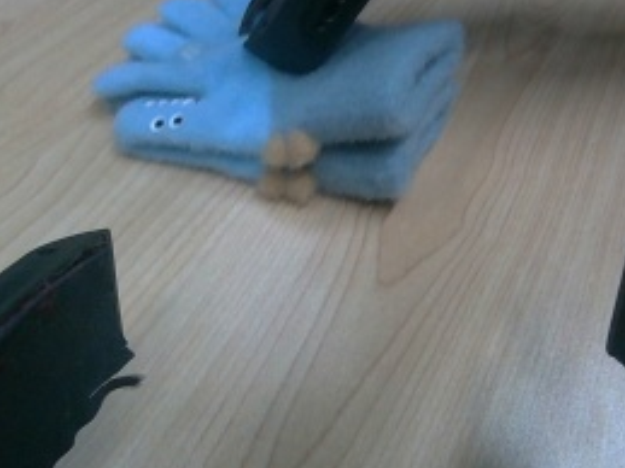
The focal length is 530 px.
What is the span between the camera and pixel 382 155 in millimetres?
156

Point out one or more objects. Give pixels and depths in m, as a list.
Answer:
- top glove (360, 97): 0.152 m

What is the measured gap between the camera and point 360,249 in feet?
0.511

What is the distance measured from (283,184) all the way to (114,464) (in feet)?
0.298

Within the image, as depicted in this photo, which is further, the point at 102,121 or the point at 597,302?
the point at 102,121

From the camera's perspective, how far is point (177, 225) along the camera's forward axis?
164mm

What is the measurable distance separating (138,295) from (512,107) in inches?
5.84

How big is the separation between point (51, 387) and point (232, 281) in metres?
0.080

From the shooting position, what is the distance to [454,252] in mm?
154

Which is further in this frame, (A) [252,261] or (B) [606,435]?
(A) [252,261]

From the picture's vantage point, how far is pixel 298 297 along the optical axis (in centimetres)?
14.5

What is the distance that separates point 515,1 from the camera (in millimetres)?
248

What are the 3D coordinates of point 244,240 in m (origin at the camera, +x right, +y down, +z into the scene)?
(-0.020, 0.002, 0.160)

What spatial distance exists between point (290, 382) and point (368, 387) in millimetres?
19

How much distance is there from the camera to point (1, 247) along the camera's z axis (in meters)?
0.161

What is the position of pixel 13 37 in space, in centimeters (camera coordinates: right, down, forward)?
(-13.9, -9.1, 24.3)

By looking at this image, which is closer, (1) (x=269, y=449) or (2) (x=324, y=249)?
(1) (x=269, y=449)

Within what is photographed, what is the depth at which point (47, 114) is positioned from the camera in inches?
8.04
